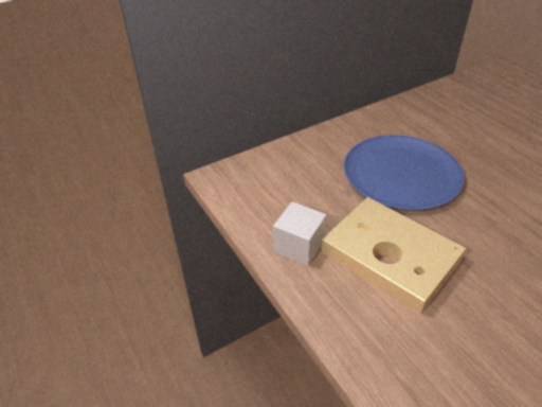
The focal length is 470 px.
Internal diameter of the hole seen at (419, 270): 0.6in
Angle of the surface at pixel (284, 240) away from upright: 0 degrees
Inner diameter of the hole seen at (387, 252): 1.8in
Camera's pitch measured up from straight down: 47 degrees
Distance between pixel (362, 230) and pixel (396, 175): 7.7in
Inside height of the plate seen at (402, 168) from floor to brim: 0.5in
